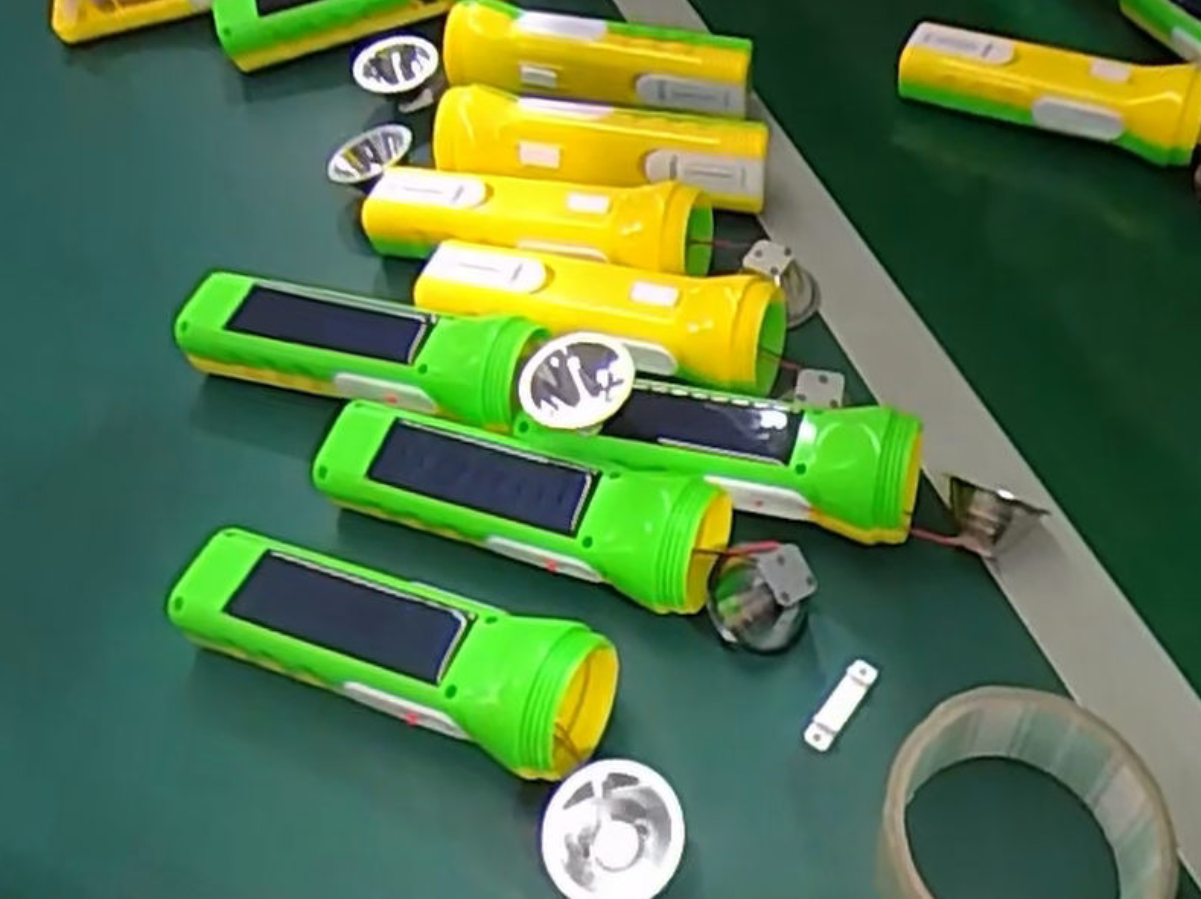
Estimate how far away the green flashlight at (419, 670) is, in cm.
40.8
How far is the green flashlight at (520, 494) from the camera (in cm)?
44.5
